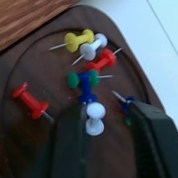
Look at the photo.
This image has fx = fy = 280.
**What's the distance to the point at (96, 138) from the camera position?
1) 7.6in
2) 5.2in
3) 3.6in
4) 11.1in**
2) 5.2in

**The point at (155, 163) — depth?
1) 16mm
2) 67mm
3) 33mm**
2) 67mm

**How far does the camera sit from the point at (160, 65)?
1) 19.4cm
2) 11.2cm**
1) 19.4cm

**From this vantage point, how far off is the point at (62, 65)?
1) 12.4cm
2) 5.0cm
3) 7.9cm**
1) 12.4cm

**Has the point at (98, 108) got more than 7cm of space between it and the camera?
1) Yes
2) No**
1) Yes

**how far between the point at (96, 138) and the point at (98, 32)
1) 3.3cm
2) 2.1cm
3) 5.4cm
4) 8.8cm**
3) 5.4cm

